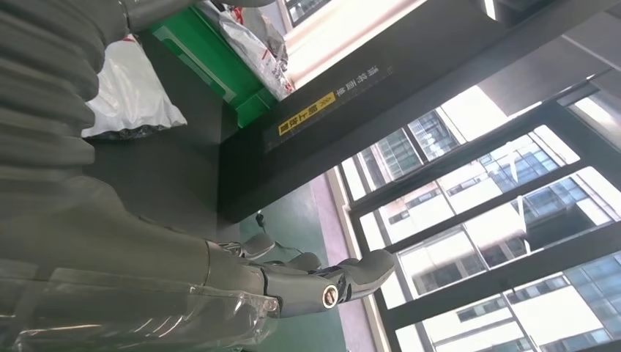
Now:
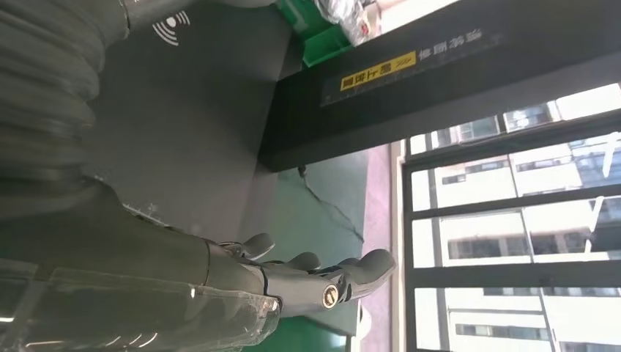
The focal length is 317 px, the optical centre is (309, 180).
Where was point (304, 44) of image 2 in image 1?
[236, 111]
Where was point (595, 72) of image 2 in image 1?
[461, 76]
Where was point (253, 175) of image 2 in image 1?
[216, 227]
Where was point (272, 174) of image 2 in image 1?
[234, 224]
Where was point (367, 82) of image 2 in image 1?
[300, 123]
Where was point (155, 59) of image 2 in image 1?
[106, 135]
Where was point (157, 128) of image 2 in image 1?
[117, 195]
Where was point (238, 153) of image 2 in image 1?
[197, 210]
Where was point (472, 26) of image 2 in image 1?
[370, 65]
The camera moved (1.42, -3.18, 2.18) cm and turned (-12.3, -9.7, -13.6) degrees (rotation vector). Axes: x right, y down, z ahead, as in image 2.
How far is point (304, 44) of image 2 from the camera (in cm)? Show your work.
In image 1: (236, 111)
Lens distortion: small
Corrected for the turn = (236, 111) rotated by (12.3, 9.7, 13.6) degrees = (315, 28)
Parallax in y = 28 - 44 = -16 px
Pixels from centre = 28 - 180 = -152 px
Depth = (focal length · move down - pixels from centre · move ahead) / parallax = (317 · (-3.18) - (-152) · 2.18) / (-16) = (-1008.06 - (-331.36)) / (-16) = -676.7 / (-16) = 42.3 cm
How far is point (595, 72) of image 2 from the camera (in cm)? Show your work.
In image 1: (461, 76)
Lens distortion: small
Corrected for the turn = (461, 76) rotated by (12.3, 9.7, 13.6) degrees = (587, 33)
Parallax in y = 33 - 72 = -39 px
Pixels from centre = 33 - 180 = -147 px
Depth = (focal length · move down - pixels from centre · move ahead) / parallax = (317 · (-3.18) - (-147) · 2.18) / (-39) = (-1008.06 - (-320.46)) / (-39) = -687.6 / (-39) = 17.6 cm
